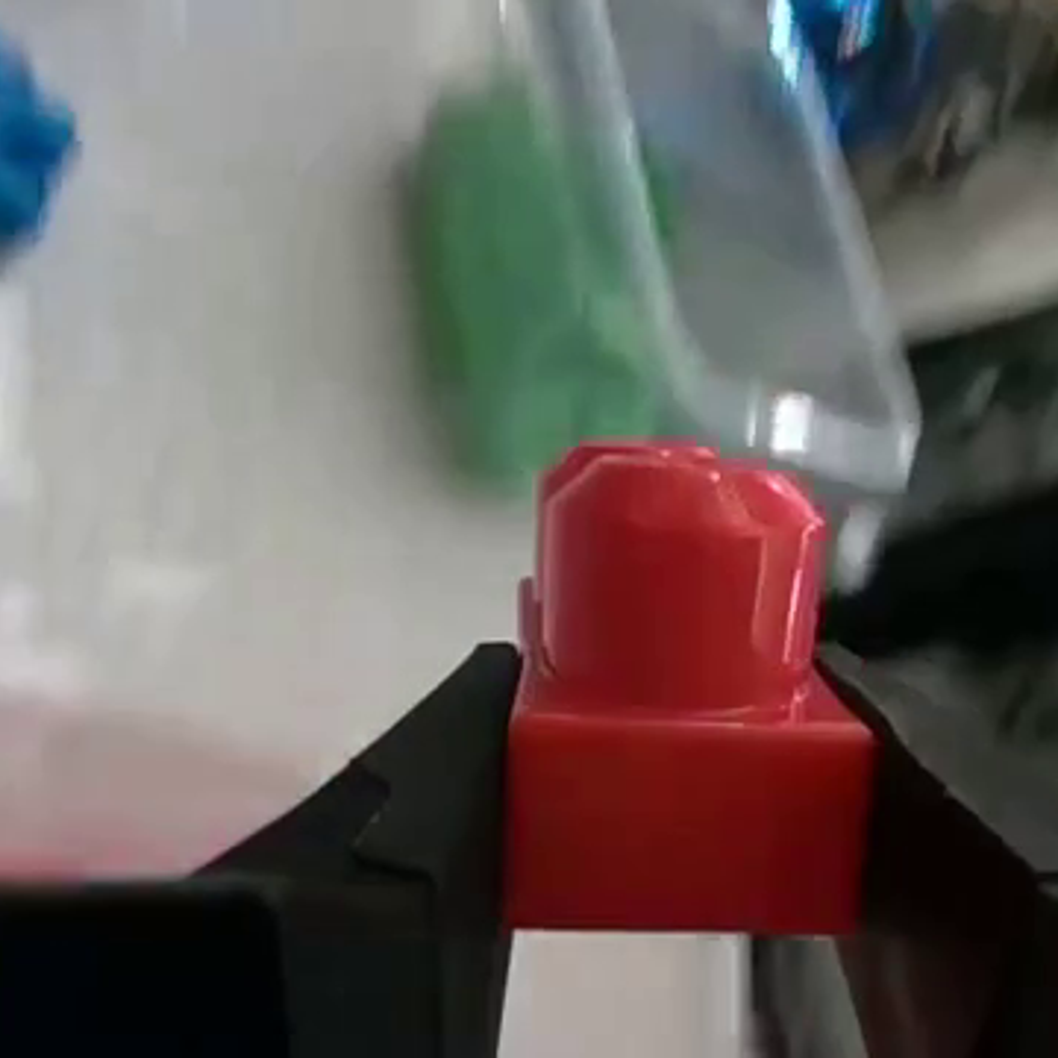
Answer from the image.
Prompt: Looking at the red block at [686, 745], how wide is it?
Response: About 2.9 cm, judging by the image.

